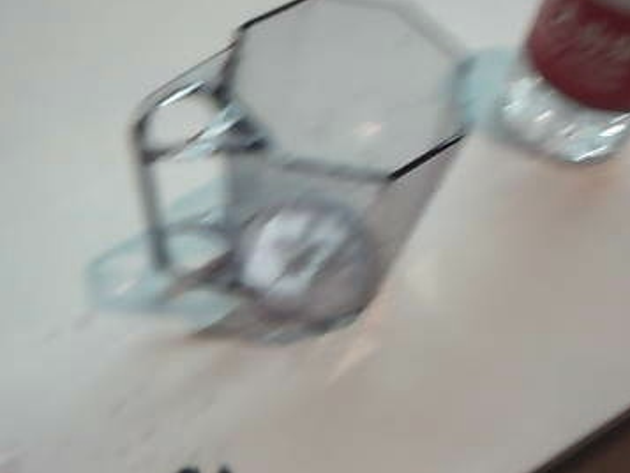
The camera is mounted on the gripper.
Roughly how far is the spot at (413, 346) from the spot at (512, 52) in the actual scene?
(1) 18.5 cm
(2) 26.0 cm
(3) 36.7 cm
1
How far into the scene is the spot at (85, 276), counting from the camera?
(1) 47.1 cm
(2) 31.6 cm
2
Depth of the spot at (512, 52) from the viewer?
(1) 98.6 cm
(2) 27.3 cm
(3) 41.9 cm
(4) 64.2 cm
3
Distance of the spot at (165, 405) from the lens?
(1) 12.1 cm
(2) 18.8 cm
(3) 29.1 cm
3
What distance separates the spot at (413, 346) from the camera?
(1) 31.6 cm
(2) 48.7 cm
1
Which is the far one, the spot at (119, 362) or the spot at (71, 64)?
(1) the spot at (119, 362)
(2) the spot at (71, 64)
2
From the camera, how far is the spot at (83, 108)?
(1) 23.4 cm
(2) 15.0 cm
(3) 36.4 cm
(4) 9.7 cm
3
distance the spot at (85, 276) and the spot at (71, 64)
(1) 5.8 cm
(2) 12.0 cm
2
